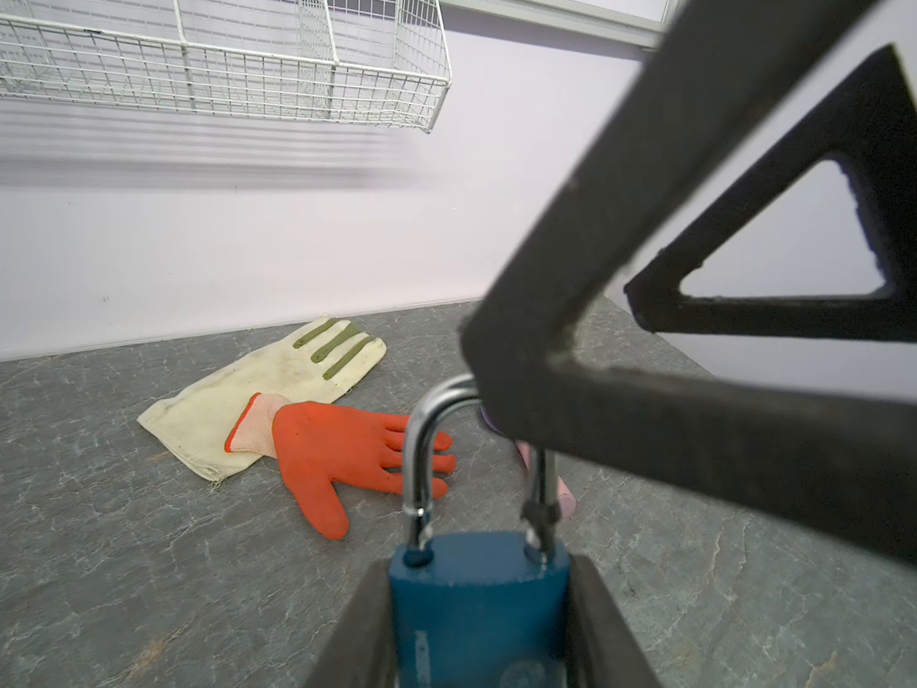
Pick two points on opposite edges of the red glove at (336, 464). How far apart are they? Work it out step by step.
Physical size ≈ 12.6 cm
Edge pixels: (331, 538), (341, 406)
Size in the image = √((341 − 331)² + (538 − 406)²) = 132 px
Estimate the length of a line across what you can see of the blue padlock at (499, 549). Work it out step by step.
Physical size ≈ 3.4 cm
Edge pixels: (405, 544), (566, 553)
Size in the image = √((566 − 405)² + (553 − 544)²) = 161 px
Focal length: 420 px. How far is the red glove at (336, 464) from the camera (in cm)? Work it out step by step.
Distance from the camera = focal length × physical size ÷ size in the image = 420 × 12.6 ÷ 132 = 40.1 cm
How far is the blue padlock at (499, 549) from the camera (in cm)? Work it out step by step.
Distance from the camera = focal length × physical size ÷ size in the image = 420 × 3.4 ÷ 161 = 8.9 cm
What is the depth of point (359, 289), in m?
0.641
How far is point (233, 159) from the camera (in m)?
0.496
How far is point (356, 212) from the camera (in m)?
0.588
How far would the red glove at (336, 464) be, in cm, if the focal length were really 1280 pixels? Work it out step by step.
Distance from the camera = focal length × physical size ÷ size in the image = 1280 × 12.6 ÷ 132 = 122.2 cm
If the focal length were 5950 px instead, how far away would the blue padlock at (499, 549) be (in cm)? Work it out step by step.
Distance from the camera = focal length × physical size ÷ size in the image = 5950 × 3.4 ÷ 161 = 125.7 cm
